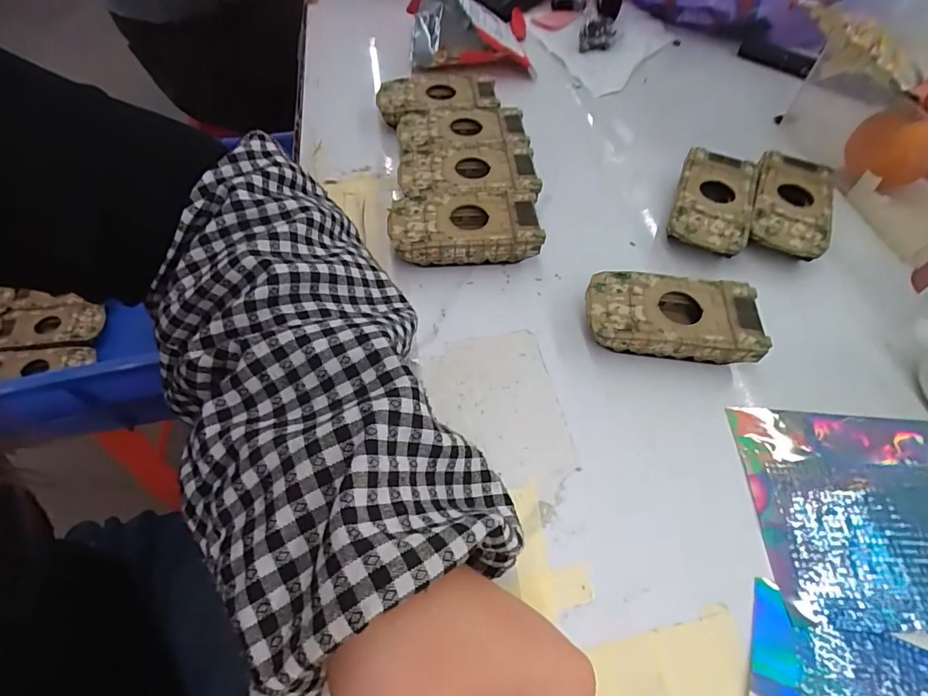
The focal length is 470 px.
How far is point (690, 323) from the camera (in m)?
0.27
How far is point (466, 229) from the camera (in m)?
0.30
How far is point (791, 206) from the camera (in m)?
0.33
